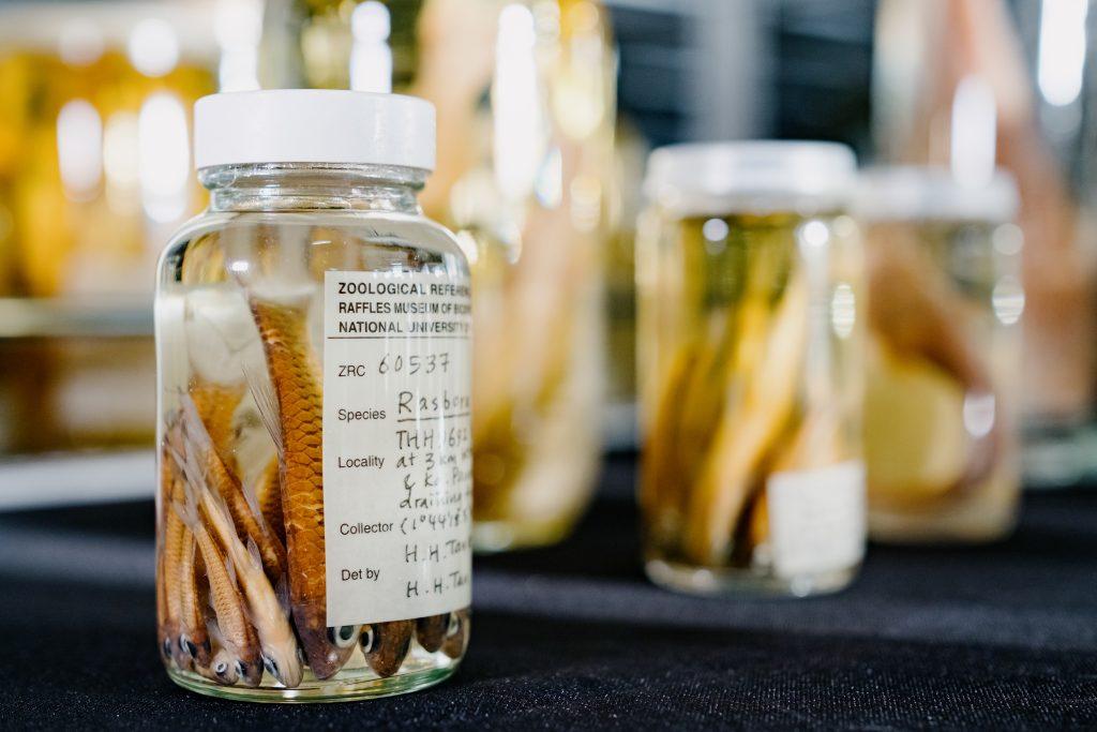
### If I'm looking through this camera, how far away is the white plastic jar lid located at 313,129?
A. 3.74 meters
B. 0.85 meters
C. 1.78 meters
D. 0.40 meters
D.

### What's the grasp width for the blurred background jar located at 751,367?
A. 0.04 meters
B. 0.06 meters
B.

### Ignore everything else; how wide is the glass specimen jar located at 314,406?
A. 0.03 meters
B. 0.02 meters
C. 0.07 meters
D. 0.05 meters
C.

